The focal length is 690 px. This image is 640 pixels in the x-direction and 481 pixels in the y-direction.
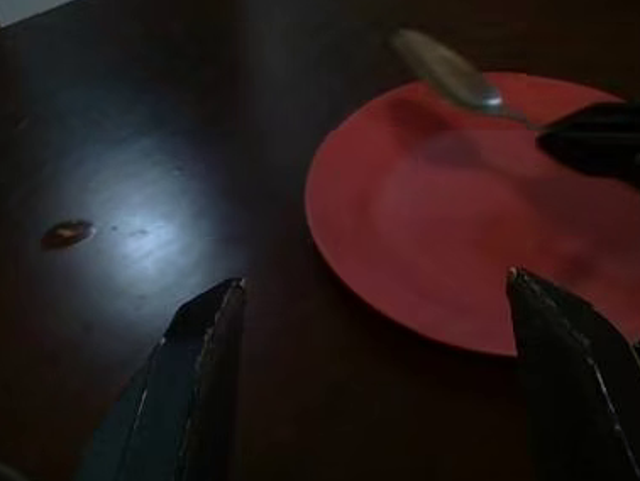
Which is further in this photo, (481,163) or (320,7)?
(320,7)

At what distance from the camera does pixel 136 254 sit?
355mm

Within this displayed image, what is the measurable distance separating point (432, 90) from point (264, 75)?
123 mm

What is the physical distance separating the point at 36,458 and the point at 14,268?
0.381ft

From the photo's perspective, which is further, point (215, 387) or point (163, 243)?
point (163, 243)

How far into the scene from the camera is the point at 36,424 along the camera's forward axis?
28.5 cm

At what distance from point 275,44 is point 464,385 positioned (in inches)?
12.40

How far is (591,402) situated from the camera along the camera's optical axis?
0.079m

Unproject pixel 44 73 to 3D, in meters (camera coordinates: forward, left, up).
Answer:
(0.490, 0.200, 0.122)

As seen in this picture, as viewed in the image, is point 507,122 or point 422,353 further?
point 507,122

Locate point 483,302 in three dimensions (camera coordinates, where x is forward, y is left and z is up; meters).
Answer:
(0.315, -0.075, -0.028)

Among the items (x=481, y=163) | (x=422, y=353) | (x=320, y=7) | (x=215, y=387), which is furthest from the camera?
(x=320, y=7)

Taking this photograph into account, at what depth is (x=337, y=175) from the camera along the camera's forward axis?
379 millimetres

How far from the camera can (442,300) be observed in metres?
0.316

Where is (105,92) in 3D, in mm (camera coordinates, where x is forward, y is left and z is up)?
(468, 148, 103)

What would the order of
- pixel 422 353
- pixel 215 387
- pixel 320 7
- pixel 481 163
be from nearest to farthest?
pixel 215 387 → pixel 422 353 → pixel 481 163 → pixel 320 7

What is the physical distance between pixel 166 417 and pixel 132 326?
0.835ft

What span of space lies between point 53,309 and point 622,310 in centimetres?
26.3

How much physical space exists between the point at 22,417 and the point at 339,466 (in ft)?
0.442

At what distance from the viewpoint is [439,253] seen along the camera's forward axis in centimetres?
34.1

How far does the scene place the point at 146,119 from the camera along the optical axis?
1.450ft

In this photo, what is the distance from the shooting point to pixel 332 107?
44.0cm

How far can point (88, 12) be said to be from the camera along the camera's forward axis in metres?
0.554
